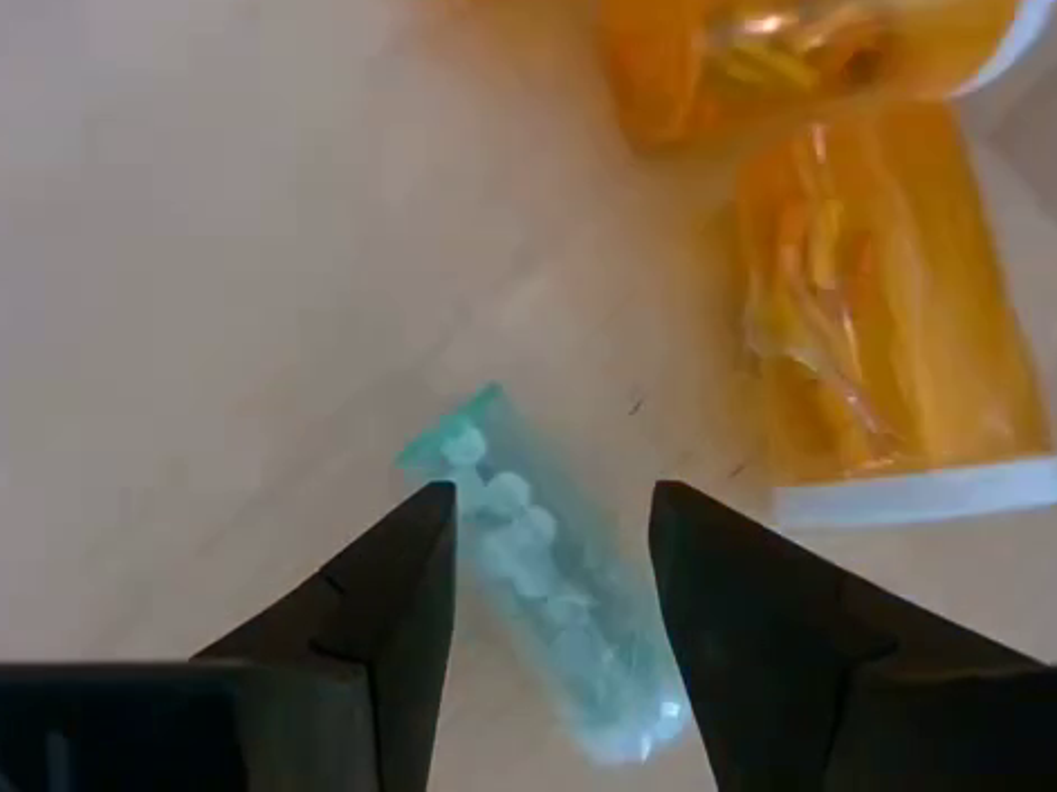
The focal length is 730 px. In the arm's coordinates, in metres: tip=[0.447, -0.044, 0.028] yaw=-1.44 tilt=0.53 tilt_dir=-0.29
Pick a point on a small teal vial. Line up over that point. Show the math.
Small teal vial: at (548, 579)
Spot straight below the gripper: (504, 519)
Error right in the image: about 0.009 m
Error up in the image: about -0.011 m
Image right, in the arm's axes = (cos(yaw), sin(yaw)) = (cos(-1.44), sin(-1.44)) = (0.130, -0.991)
Image up, in the arm's axes = (-sin(yaw), cos(yaw)) = (0.991, 0.130)
Move = error right * image right + error up * image up = 0.009 * (0.130, -0.991) + (-0.011) * (0.991, 0.130) = (-0.010, -0.010) m
New position = tip + move = (0.447, -0.044) + (-0.010, -0.010) = (0.437, -0.054) m
Distance to move = sqrt((-0.010)^2 + (-0.010)^2) = 0.014 m
Lined up already (within 0.02 m)? 0.014 < 0.02, so yes
